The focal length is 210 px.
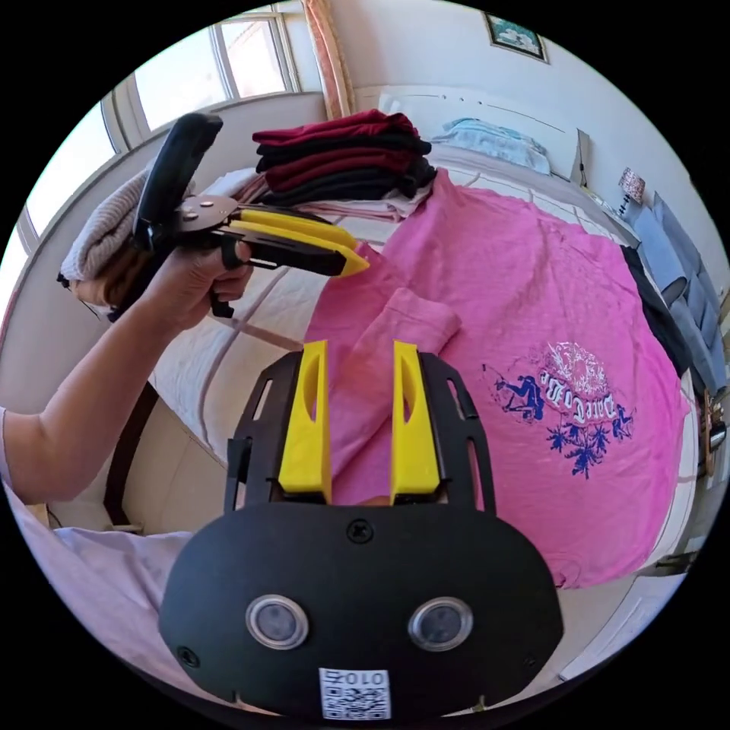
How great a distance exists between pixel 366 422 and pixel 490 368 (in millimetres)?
124

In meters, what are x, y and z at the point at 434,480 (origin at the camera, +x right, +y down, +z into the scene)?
(0.022, 0.034, 0.060)

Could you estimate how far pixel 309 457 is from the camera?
2.59 inches

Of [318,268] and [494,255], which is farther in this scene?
[494,255]

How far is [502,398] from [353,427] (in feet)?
0.44

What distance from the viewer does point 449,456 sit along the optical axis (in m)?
0.07

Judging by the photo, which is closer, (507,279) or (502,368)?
(502,368)

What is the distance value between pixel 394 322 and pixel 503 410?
12.9 centimetres

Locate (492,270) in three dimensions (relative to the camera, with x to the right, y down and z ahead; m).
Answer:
(0.171, -0.136, 0.239)

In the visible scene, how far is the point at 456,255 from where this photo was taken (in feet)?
0.83

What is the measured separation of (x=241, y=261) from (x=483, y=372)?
21.9 centimetres

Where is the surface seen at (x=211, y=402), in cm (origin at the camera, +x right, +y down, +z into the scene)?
(-18.4, 3.7, 21.2)

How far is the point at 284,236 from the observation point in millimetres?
133

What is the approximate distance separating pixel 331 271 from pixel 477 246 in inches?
9.79

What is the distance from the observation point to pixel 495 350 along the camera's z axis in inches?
7.34

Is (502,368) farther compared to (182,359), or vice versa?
(182,359)

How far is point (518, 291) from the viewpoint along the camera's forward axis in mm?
221

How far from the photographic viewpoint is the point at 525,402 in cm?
16.3

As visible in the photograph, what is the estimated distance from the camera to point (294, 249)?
13.1 cm

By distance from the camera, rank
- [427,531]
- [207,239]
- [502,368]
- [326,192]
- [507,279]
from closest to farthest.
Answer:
[427,531]
[207,239]
[502,368]
[507,279]
[326,192]

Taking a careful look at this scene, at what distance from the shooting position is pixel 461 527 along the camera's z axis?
0.04m

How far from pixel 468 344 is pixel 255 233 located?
0.676 ft

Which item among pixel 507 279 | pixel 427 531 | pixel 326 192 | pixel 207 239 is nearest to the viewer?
pixel 427 531
